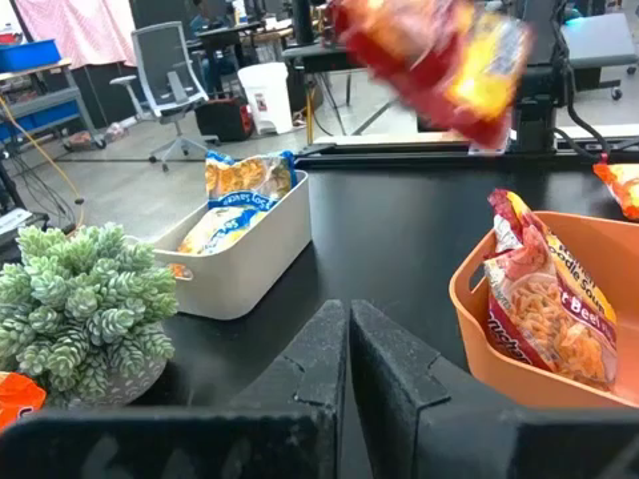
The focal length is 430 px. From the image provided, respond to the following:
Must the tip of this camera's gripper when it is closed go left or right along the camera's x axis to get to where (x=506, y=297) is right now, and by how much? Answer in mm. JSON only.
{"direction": "right", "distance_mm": 105}

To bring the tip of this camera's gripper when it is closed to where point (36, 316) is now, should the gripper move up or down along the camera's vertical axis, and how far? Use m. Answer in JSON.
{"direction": "down", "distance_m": 0.029}

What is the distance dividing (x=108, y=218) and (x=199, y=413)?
10.839 feet

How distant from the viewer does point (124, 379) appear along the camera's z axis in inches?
12.35

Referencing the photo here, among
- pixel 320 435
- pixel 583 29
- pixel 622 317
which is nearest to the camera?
pixel 320 435

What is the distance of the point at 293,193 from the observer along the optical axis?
1.552ft

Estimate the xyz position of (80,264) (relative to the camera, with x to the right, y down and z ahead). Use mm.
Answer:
(-173, 18, 306)

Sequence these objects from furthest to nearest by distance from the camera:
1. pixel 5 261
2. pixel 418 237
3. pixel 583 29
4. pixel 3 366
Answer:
pixel 5 261 → pixel 583 29 → pixel 418 237 → pixel 3 366

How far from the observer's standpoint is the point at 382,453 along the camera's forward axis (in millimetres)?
76

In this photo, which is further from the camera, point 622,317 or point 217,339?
point 217,339

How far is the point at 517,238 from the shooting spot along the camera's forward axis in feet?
0.904

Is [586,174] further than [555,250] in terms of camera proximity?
Yes

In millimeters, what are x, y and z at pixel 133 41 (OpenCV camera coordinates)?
(-1449, -1541, 3311)

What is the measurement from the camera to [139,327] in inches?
12.07

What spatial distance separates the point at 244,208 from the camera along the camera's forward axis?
0.499 m

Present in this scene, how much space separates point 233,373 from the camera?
36.0cm

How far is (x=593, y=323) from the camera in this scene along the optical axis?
27.4 cm

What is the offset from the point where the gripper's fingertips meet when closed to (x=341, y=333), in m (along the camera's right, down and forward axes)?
(-0.003, -0.002, -0.026)

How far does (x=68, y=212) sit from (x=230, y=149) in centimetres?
143.3

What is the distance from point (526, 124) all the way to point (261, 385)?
0.635 meters

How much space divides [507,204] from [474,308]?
0.075 metres

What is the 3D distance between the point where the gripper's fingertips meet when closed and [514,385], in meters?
0.196

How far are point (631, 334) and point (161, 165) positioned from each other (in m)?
3.998

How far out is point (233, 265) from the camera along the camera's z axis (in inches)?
15.20

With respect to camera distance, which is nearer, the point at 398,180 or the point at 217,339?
the point at 217,339

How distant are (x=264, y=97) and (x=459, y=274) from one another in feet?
12.375

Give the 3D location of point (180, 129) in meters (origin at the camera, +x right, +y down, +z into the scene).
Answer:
(-1.358, -1.070, 4.169)
